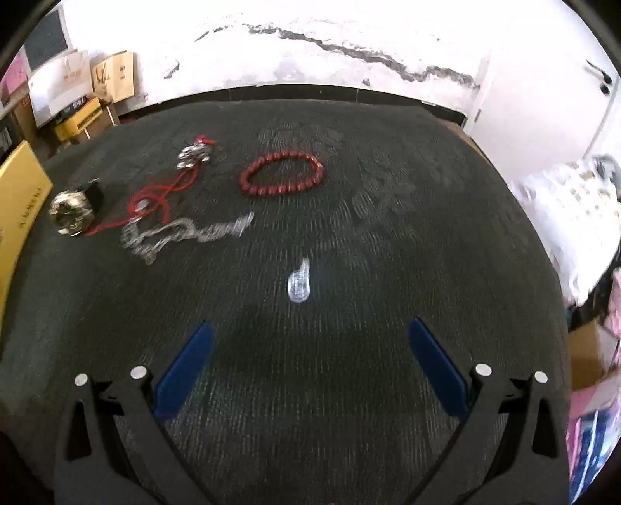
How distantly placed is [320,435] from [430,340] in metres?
0.073

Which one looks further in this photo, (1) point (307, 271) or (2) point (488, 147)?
(2) point (488, 147)

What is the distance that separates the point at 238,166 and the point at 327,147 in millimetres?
89

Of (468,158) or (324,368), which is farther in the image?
(468,158)

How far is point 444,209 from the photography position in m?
0.184

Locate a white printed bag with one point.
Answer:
[571,217]

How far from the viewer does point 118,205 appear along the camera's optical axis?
0.561 feet

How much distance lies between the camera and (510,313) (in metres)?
0.133

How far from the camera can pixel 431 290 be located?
5.64 inches

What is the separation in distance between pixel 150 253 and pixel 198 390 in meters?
0.104

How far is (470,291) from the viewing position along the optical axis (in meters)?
0.143

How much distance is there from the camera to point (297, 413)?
0.336 feet

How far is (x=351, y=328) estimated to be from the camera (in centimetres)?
12.9

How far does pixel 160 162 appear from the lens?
203mm

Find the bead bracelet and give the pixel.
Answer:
(281,179)

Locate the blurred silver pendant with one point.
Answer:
(299, 283)

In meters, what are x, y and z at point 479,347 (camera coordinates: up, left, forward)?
(-0.063, -0.112, 0.121)

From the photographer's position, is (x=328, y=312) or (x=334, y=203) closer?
(x=328, y=312)

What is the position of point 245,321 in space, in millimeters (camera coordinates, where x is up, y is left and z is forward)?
(-38, 38, 128)

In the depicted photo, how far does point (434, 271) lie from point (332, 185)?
105mm
